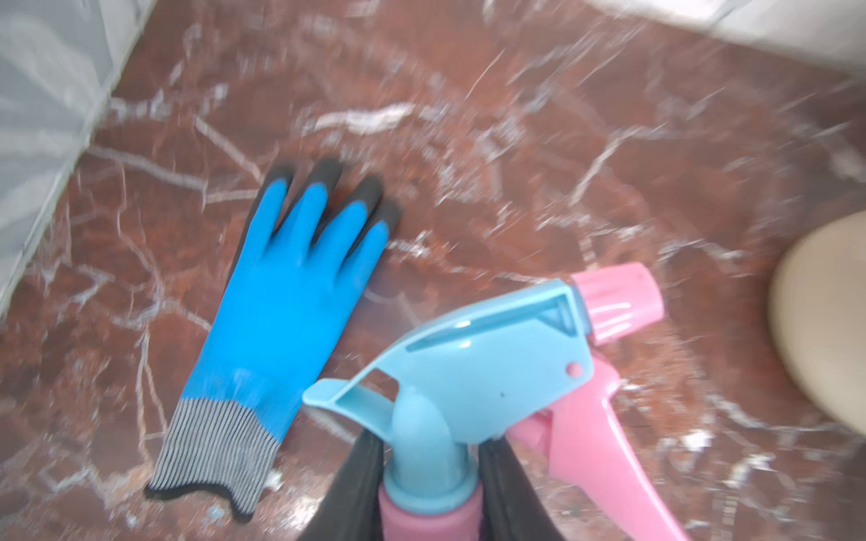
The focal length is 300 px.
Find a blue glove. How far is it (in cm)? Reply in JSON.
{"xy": [302, 271], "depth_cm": 21.9}
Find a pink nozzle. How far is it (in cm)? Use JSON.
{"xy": [620, 294], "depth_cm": 6.4}
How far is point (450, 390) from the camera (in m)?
0.071
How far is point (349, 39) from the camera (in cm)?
28.3
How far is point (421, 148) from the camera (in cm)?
26.9
